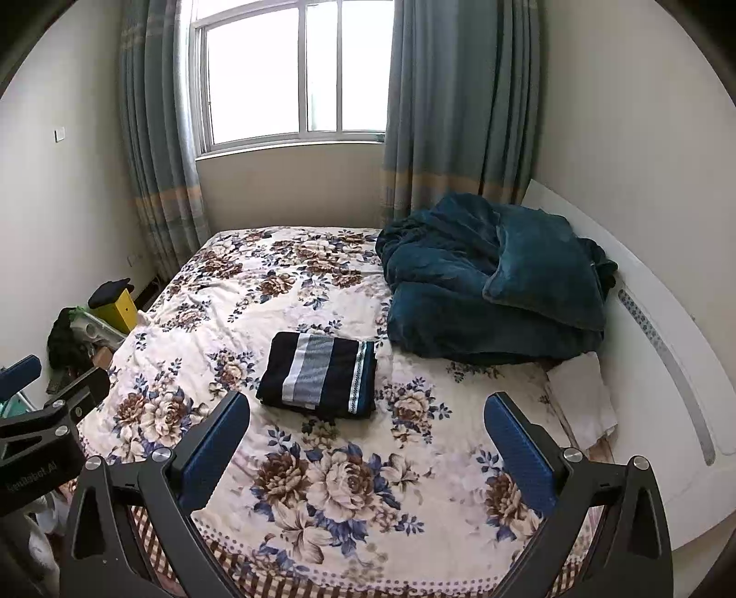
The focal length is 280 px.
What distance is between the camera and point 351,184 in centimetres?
172.3

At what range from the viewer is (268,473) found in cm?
69.2

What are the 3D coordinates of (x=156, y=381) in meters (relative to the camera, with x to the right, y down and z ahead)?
(-0.866, 0.278, 0.888)

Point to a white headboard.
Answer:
(667, 331)

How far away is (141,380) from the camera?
2.885 ft

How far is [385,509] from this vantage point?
0.635 metres

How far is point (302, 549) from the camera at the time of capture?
533 mm

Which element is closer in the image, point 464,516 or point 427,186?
point 464,516

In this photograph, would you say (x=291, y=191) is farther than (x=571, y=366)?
Yes

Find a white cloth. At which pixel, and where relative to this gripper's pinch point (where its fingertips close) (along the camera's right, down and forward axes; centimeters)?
(582,395), offset (74.7, 26.3, 66.6)

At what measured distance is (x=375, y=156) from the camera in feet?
5.224

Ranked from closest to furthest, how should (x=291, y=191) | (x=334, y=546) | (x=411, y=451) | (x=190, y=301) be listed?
(x=334, y=546)
(x=411, y=451)
(x=190, y=301)
(x=291, y=191)

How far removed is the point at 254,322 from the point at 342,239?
818 mm

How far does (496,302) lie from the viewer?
856 mm

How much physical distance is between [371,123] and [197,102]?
134.9 cm

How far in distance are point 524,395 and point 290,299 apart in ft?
3.482

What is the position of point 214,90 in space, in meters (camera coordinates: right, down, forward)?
(-1.209, -1.691, 1.445)

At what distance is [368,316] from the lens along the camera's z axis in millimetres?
1207

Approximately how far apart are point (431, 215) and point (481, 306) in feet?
1.581
